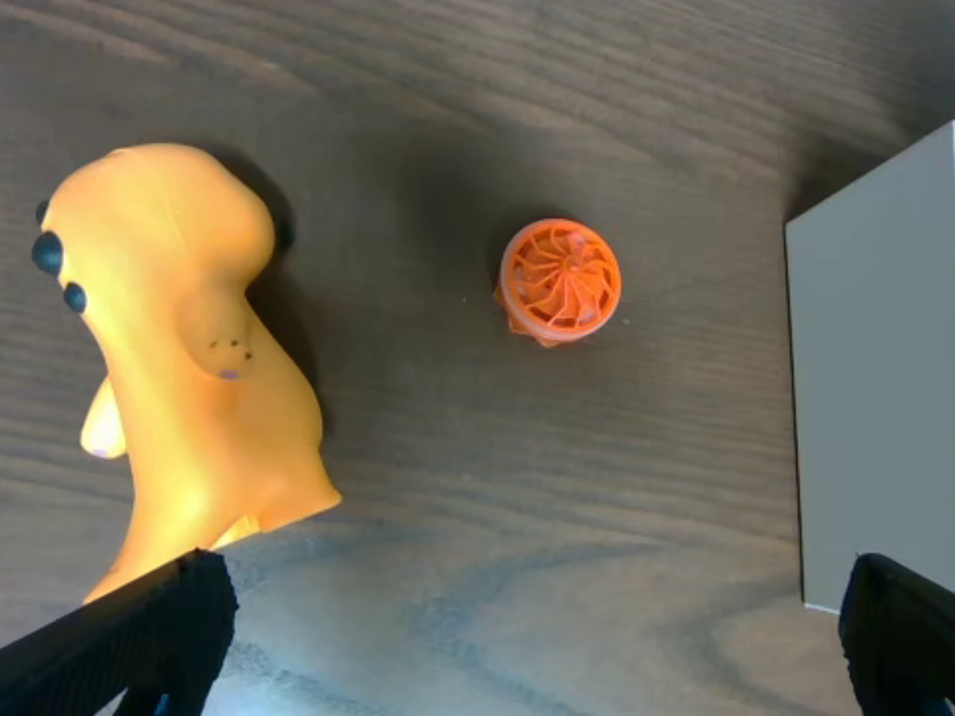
Measured sideways from the fingers, the position of the orange toy at 560,271 is 1.3 cm right.
The approach depth from the fingertips to the orange toy at 560,271 is about 18.4 cm.
